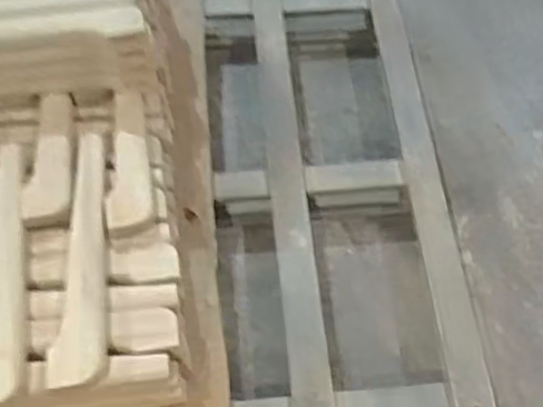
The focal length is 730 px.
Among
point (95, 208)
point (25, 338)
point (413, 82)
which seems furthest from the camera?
point (413, 82)

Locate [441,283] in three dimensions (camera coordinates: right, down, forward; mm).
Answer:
(283, 132, 1192)

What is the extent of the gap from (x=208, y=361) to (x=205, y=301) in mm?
91

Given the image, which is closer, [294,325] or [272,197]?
[294,325]

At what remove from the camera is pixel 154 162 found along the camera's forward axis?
44.60 inches

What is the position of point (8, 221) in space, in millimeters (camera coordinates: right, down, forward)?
(-367, 27, 1055)

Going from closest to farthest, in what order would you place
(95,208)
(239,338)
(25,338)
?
(25,338), (95,208), (239,338)

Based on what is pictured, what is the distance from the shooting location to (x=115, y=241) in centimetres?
104.0

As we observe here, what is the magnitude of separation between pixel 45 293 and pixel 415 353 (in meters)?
0.604

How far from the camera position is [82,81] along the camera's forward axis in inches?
44.98

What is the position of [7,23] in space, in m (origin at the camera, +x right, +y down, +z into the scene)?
(-0.363, -0.246, 1.062)

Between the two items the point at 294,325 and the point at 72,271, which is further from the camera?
the point at 294,325

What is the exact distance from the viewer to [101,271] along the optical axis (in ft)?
3.288

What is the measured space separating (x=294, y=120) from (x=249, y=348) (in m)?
0.511

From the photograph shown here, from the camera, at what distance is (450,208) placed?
1.314 metres

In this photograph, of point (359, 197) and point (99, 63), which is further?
point (359, 197)

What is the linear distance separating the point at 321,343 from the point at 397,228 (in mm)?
354

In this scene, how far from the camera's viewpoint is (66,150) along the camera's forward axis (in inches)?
42.80

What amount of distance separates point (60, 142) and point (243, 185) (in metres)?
0.324

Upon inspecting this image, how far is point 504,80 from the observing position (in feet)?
5.145

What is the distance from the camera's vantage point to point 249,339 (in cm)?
120.6

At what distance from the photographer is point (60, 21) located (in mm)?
1057

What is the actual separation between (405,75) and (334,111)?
169 mm
